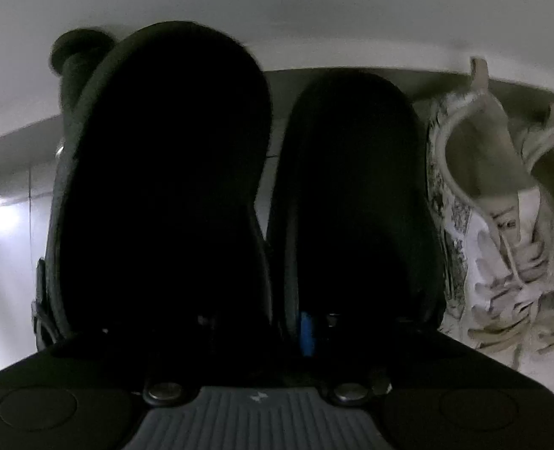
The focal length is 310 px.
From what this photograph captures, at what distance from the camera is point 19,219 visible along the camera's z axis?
0.231 metres

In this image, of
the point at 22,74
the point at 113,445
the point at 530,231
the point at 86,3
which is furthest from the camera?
the point at 530,231

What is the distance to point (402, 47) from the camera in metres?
0.177

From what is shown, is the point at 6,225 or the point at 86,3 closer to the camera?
the point at 86,3

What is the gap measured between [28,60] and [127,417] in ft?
0.680

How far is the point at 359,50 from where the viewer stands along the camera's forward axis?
17.7 centimetres

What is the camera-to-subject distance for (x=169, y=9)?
0.135 metres

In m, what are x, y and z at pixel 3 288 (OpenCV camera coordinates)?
(-0.261, 0.060, 0.215)

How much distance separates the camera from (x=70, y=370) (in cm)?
5.7

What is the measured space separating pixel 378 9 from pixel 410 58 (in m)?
0.048

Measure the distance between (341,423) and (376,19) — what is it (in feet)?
0.653

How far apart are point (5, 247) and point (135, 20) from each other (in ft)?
0.800

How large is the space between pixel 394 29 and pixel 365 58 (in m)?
0.030

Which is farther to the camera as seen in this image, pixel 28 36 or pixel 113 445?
pixel 28 36

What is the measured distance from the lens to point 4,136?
0.182m

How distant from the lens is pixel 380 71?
193mm

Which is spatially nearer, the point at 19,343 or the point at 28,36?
the point at 28,36

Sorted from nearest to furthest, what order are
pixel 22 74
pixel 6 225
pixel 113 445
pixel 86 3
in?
1. pixel 113 445
2. pixel 86 3
3. pixel 22 74
4. pixel 6 225

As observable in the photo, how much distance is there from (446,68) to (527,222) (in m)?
0.128

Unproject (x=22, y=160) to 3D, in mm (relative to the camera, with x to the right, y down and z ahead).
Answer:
(-247, -65, 232)

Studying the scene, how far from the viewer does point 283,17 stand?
15.4cm

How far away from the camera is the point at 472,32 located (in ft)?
0.518

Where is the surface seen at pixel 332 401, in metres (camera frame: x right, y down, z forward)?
(0.012, 0.035, 0.056)
